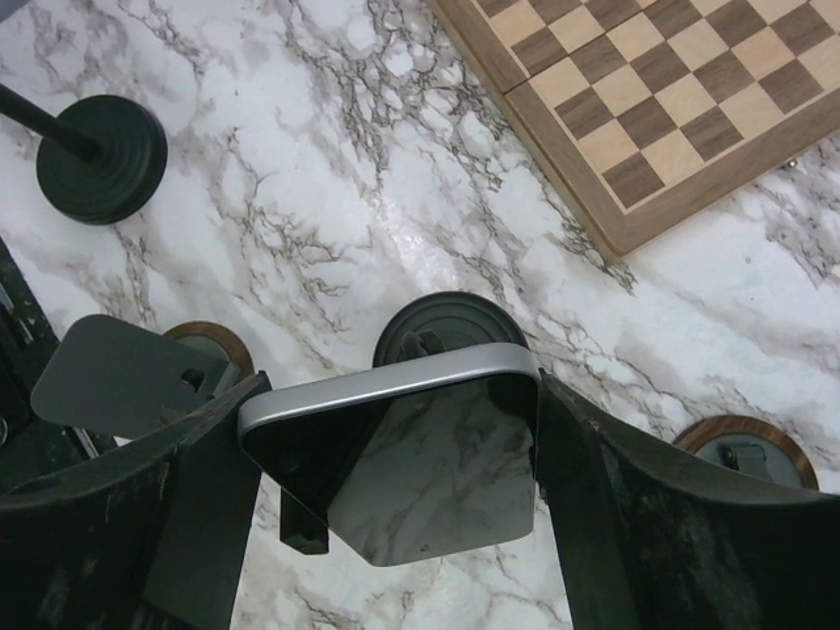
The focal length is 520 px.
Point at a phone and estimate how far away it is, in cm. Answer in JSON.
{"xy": [407, 453], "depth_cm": 13.1}
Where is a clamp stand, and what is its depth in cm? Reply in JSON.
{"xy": [100, 164], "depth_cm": 41.8}
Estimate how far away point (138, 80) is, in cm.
44.7
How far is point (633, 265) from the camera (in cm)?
36.4
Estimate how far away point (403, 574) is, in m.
0.35
